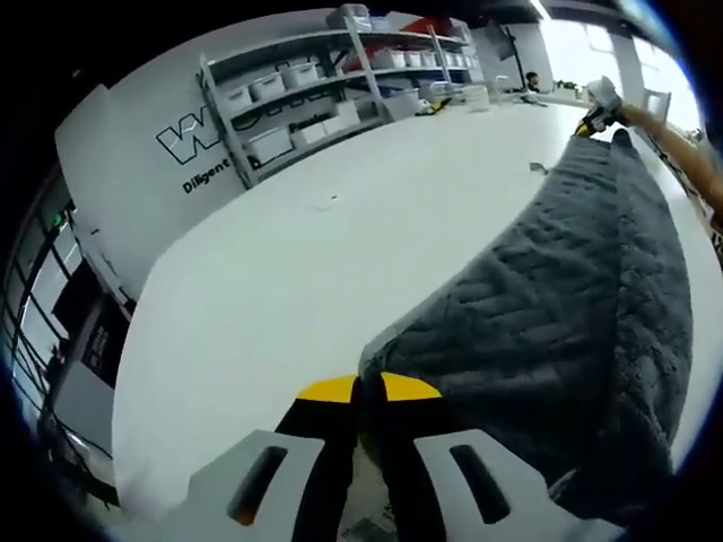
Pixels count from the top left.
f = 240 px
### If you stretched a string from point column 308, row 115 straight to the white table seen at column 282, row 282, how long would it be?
Approx. 276 cm.

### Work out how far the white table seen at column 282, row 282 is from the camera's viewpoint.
Approx. 23 cm.

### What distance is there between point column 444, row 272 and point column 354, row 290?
Approx. 7 cm.

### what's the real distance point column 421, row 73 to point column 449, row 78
Approx. 59 cm.

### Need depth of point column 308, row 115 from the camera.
Approx. 227 cm.

